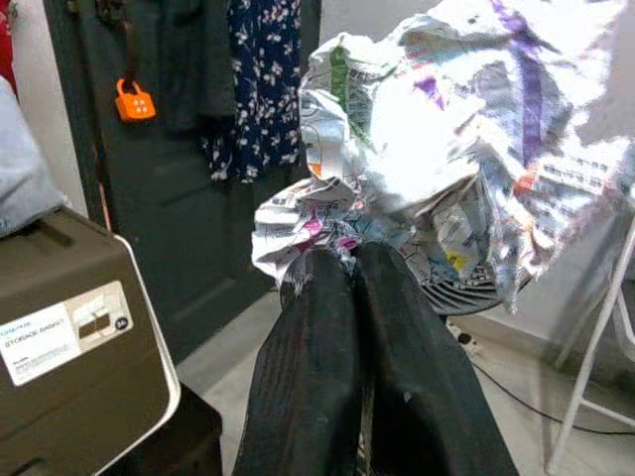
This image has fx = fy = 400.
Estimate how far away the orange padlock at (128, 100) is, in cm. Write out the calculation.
True size ~ 6.2 cm
Edges: (116, 104), (148, 94)
Size in the image = sqrt((148 - 116)**2 + (104 - 94)**2) = 34 px
Depth = focal length * true size / size in the image = 400 * 6.2 / 34 = 72.9 cm
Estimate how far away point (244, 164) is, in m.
0.968
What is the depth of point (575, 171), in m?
0.112
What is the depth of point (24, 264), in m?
0.346
